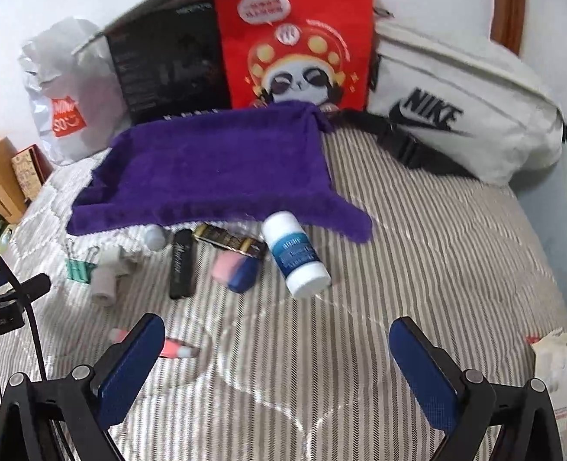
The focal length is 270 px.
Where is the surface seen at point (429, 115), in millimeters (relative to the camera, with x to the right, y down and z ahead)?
(215, -171, 324)

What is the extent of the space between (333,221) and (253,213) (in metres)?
0.083

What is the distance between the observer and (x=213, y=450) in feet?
0.475

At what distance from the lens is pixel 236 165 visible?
0.350 metres

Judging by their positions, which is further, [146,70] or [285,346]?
[146,70]

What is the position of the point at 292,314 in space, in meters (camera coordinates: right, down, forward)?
(0.008, 0.072, 0.221)

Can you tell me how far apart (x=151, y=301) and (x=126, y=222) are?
4.59 inches

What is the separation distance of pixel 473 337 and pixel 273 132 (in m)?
0.380

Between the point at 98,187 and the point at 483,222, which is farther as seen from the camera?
the point at 98,187

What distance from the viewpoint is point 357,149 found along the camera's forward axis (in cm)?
37.2

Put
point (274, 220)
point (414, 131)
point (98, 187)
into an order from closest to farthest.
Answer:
point (274, 220) < point (98, 187) < point (414, 131)

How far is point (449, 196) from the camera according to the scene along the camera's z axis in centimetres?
30.9

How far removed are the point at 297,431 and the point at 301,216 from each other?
202 mm

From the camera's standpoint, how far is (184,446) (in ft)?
0.476

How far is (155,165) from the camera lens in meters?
0.368

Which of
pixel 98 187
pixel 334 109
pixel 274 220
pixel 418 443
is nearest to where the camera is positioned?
pixel 418 443

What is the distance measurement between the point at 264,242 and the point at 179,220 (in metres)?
0.104

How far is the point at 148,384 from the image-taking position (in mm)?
178

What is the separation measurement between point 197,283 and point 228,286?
0.038m

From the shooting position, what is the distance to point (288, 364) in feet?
0.626

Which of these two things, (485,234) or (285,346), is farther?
(485,234)

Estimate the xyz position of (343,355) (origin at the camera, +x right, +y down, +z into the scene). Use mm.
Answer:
(49, 100, 194)

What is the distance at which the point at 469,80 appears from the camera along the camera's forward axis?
0.832 feet
